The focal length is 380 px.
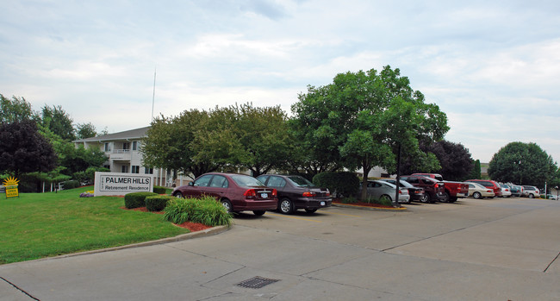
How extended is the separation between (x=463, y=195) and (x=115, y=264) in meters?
24.7

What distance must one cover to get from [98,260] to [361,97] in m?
14.1

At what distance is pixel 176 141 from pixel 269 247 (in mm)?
20508

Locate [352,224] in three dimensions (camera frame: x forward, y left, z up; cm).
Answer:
(1266, -241, -245)

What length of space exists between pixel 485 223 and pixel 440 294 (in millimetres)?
10569

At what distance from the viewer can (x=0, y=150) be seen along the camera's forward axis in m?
31.4

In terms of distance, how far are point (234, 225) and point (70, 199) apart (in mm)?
9424

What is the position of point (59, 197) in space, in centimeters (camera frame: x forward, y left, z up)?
(1850, 1066, -229)

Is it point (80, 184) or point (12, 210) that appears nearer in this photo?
point (12, 210)

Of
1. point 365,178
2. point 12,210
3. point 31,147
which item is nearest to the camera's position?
point 12,210

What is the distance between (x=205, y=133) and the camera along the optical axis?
26.1 m

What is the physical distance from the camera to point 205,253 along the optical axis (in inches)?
307

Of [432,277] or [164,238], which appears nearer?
[432,277]

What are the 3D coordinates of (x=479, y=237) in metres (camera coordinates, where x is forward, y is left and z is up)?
(10.63, -5.55, -2.42)

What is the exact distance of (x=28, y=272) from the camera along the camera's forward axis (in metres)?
5.94

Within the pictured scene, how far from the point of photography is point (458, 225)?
13406 mm

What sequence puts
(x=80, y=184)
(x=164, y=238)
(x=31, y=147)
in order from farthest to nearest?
(x=80, y=184), (x=31, y=147), (x=164, y=238)

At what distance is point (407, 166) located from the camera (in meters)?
45.2

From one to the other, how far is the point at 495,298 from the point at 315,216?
946 cm

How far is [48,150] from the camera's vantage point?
33469 mm

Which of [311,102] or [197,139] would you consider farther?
[197,139]

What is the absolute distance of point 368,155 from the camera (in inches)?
710

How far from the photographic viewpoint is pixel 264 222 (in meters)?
12.4
